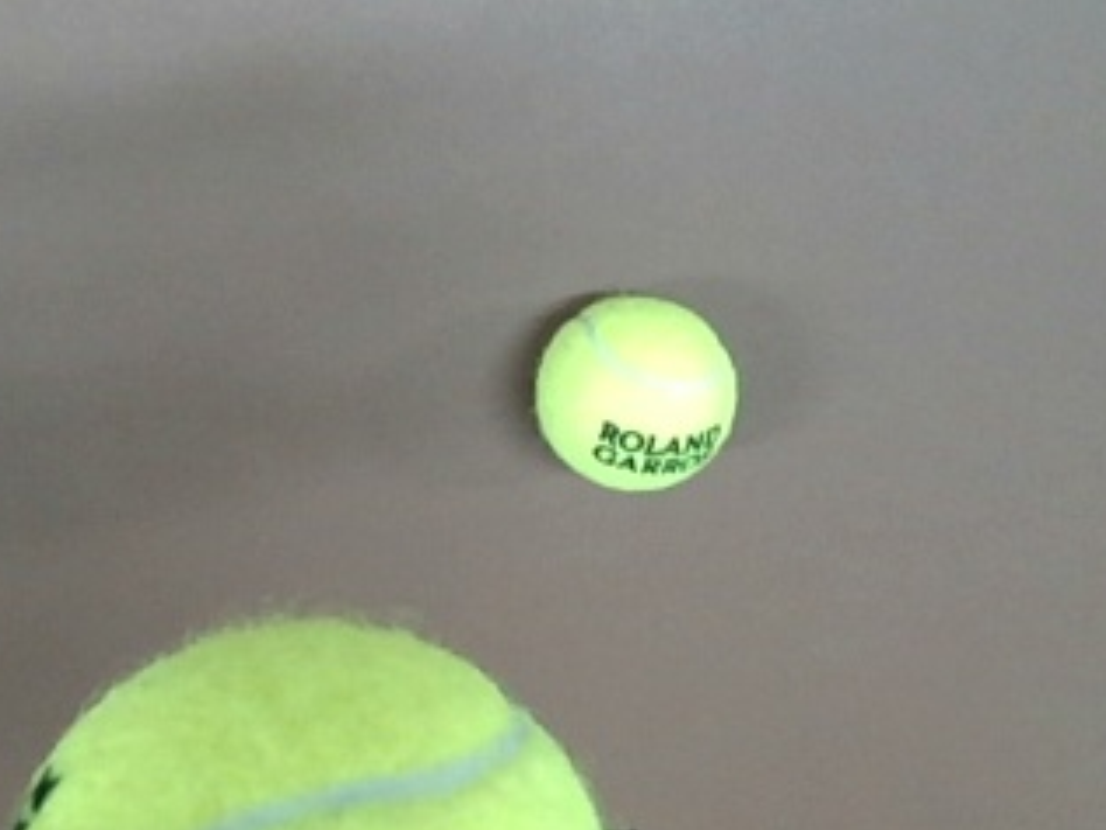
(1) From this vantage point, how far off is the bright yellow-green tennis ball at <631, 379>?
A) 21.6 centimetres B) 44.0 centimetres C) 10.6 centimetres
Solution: B
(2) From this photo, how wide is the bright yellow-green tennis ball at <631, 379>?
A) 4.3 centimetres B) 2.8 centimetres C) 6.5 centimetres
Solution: C
